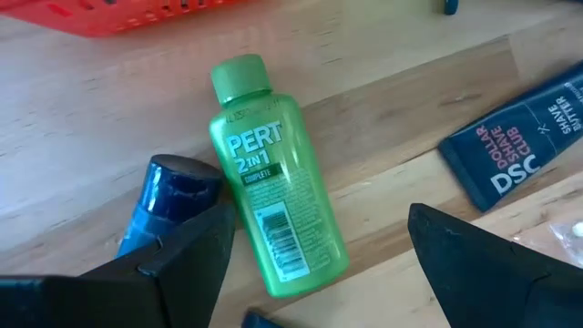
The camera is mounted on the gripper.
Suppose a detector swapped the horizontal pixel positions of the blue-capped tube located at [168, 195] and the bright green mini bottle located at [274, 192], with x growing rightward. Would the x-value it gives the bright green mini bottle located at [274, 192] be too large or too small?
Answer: too small
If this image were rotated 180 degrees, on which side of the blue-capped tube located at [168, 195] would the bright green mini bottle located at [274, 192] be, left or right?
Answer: left
